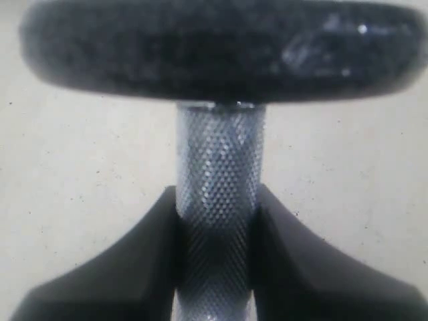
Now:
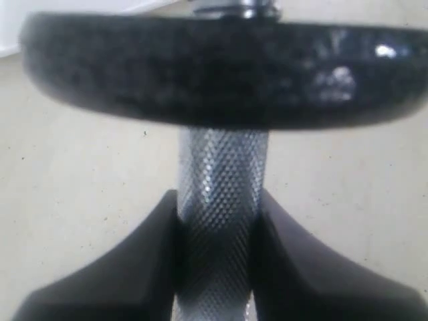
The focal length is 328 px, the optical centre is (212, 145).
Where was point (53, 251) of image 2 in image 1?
[44, 208]
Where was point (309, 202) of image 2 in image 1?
[312, 173]
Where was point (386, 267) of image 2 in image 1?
[387, 241]
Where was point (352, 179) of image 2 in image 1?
[358, 151]
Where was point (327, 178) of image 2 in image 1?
[332, 148]
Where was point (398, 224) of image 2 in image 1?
[402, 198]
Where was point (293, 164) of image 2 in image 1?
[298, 133]
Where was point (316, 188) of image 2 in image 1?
[320, 159]
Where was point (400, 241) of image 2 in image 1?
[404, 215]
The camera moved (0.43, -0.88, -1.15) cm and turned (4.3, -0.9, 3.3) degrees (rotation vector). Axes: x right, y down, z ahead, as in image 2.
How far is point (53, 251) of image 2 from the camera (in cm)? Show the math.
Same point in image 1: (44, 208)
Lens distortion: small
Without the rotation = (44, 208) rotated by (-4.3, 0.9, -3.3) degrees = (52, 243)
Shift in y = 243 - 251 = -8 px, too small to triangulate
Depth by eye ≈ 26.0 cm
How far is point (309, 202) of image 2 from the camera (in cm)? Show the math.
Same point in image 1: (312, 173)
Lens distortion: small
Without the rotation = (312, 173) rotated by (-4.3, 0.9, -3.3) degrees = (321, 192)
Shift in x = 321 - 309 = 12 px
Pixels from centre = 321 - 212 = 109 px
Depth = (focal length · move right - pixels from centre · move ahead) / shift = (328 · 0.43 - 109 · (-1.15)) / 12 = (141.04 - (-125.35)) / 12 = 266.39 / 12 = 22.2 cm
